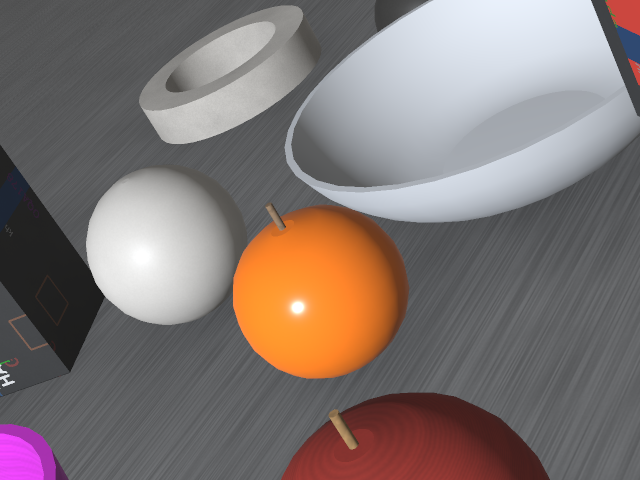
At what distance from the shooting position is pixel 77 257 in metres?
0.536

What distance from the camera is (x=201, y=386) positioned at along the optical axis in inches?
17.30

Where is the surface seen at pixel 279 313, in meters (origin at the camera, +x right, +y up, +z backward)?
(-0.013, -0.024, -0.370)

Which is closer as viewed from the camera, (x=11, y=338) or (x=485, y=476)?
(x=485, y=476)

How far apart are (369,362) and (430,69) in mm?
181

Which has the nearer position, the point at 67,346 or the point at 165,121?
the point at 67,346

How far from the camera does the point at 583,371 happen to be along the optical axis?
342mm

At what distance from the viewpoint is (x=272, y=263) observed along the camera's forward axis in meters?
0.374

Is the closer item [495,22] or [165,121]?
[495,22]

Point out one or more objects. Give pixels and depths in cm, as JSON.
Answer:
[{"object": "bowl", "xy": [465, 111], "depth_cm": 50.9}]

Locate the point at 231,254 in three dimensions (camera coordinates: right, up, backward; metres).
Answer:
(-0.036, -0.006, -0.459)

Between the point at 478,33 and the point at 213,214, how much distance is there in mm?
157

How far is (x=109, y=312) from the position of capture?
0.532 meters

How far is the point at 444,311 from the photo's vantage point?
402mm

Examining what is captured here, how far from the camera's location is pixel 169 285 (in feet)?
1.469

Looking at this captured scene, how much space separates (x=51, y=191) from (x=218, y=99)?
140mm

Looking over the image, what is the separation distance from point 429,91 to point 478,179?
0.145m

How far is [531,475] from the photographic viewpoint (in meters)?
0.256
